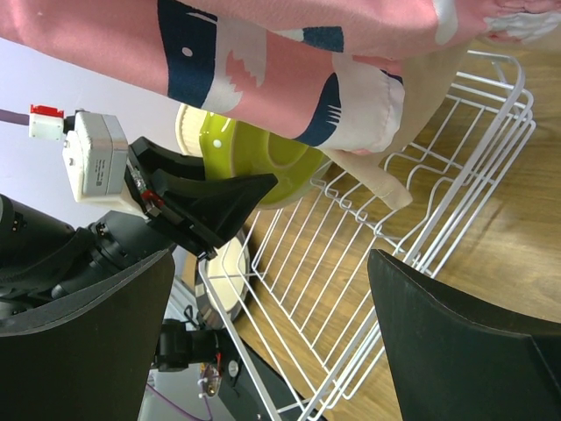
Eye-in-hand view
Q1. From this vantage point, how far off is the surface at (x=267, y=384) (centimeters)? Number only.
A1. 56.0

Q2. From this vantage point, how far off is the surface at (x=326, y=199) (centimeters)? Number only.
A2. 52.0

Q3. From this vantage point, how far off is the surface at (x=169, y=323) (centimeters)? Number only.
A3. 64.5

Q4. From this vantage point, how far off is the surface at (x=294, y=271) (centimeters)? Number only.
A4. 55.0

